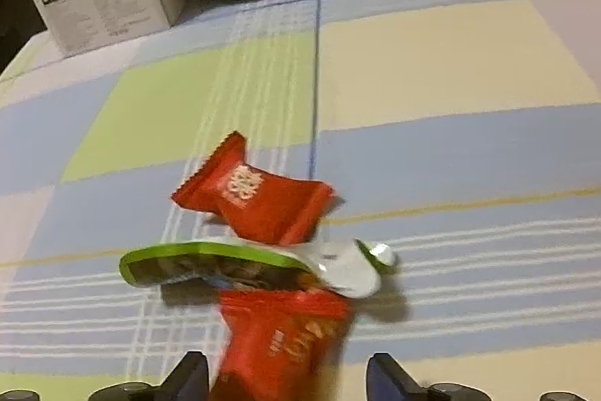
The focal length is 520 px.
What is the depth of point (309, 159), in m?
0.282
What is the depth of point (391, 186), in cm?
25.0
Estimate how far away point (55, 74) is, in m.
0.483
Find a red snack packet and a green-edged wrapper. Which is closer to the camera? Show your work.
Red snack packet: at (279, 350), depth ≈ 17.8 cm
Green-edged wrapper: at (217, 262), depth ≈ 21.3 cm
Depths: 17.8 < 21.3
Closer to the camera: red snack packet
